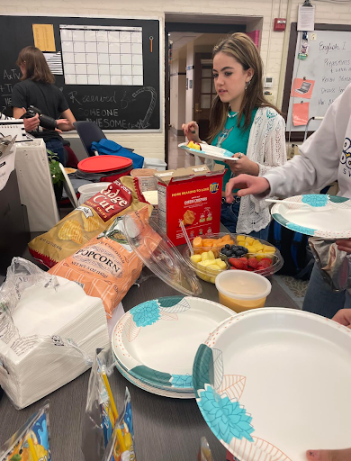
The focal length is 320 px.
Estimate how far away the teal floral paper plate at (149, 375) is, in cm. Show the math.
Opposite edges: (117, 370), (193, 389)
True size ≈ 14.1 cm
Size in pixels = √((193 − 117)² + (389 − 370)²) = 78 px
Depth = focal length × true size / size in pixels = 320 × 14.1 / 78 = 57.8 cm
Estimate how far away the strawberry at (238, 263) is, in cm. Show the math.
Opposite edges: (228, 261), (247, 261)
True size ≈ 5.9 cm
Size in pixels = 247 − 228 = 19 px
Depth = focal length × true size / size in pixels = 320 × 5.9 / 19 = 99.4 cm
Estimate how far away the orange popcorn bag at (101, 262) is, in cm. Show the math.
Opposite edges: (122, 217), (72, 281)
True size ≈ 21.0 cm
Size in pixels = √((122 − 72)² + (281 − 217)²) = 81 px
Depth = focal length × true size / size in pixels = 320 × 21.0 / 81 = 83.0 cm
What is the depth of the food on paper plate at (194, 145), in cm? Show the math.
Opposite edges: (186, 144), (201, 148)
True size ≈ 6.6 cm
Size in pixels = √((201 − 186)² + (148 − 144)²) = 16 px
Depth = focal length × true size / size in pixels = 320 × 6.6 / 16 = 132.0 cm
